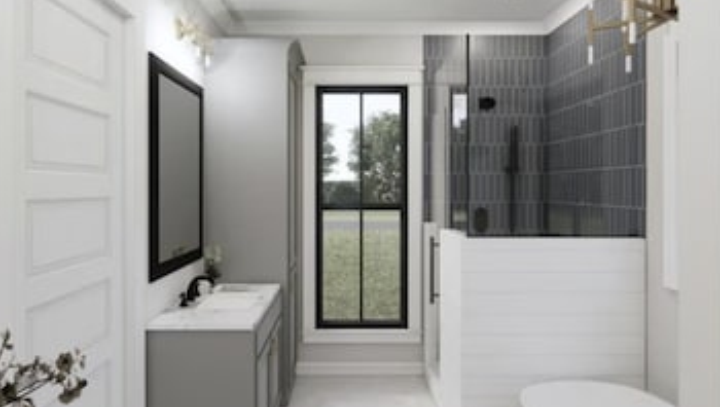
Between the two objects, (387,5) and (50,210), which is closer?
(50,210)

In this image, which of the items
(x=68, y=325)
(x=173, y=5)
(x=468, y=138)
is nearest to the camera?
(x=68, y=325)

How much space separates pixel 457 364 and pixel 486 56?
6.84 feet

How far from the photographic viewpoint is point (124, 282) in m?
2.06

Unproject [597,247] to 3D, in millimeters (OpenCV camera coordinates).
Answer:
(1139, 208, 2757)

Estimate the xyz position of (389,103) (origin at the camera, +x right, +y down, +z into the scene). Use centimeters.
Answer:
(21, -74, 416)

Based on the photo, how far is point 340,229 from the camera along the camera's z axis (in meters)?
4.20

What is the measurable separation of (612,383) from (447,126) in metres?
1.76

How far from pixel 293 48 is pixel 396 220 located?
146 centimetres

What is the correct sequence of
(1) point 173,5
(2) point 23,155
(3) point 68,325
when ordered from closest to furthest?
(2) point 23,155 < (3) point 68,325 < (1) point 173,5

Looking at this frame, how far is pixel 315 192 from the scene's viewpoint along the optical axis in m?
4.12

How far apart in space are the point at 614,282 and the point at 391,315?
1.84 meters

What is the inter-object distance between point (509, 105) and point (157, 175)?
7.88ft

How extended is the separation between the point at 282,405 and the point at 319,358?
26.8 inches

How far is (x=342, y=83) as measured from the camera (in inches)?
161

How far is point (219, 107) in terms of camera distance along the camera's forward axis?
3.36m

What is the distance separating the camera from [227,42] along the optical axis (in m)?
3.33

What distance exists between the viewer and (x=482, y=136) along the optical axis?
3.84m

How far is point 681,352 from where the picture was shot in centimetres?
47

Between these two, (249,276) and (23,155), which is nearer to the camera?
(23,155)

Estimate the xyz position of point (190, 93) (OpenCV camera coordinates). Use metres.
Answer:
(-0.92, -0.60, 3.00)

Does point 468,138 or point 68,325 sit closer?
point 68,325

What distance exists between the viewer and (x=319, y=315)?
166 inches
